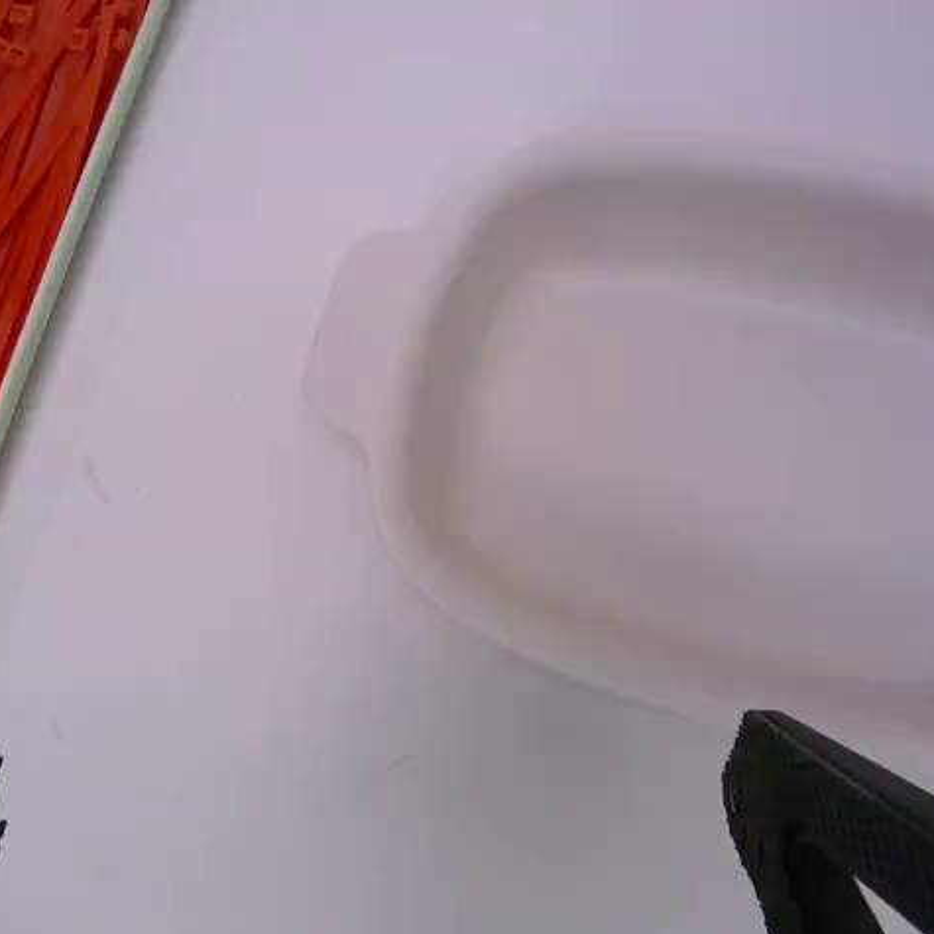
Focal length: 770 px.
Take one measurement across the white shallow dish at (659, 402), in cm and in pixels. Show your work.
Physical size ≈ 14.6 cm
Edges: (645, 152), (645, 700)
Apparent size = 700 − 152 = 548 px
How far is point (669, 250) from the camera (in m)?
0.233
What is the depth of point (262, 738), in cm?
23.5
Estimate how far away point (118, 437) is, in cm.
26.2
